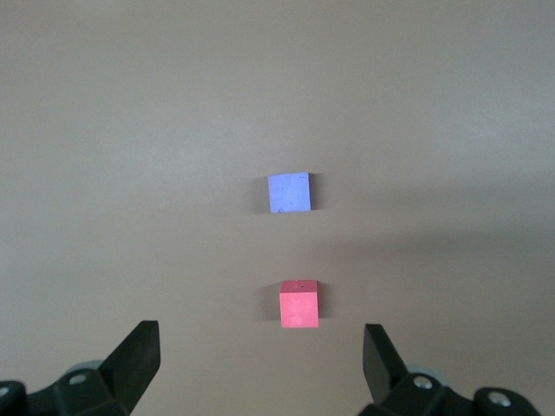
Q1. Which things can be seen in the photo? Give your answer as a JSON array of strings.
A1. ["blue block", "pink block", "black gripper fingers", "plain grey-beige surface"]

Q2. Tell me the distance from the viewpoint to the purple-blue cube @ 288,192.
A2. The range from the camera to the purple-blue cube @ 288,192 is 21.0 in.

Q3. Quick one: depth of the pinkish-red cube @ 299,304?
A3. The z-distance from the camera to the pinkish-red cube @ 299,304 is 21.8 in.

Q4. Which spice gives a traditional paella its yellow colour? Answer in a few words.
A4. Saffron

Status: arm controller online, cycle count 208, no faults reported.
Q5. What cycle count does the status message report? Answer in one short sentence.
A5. The reported cycle count is 208.

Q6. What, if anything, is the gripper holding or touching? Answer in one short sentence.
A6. The gripper isn't holding or touching anything.

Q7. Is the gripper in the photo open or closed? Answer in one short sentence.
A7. The gripper is open.

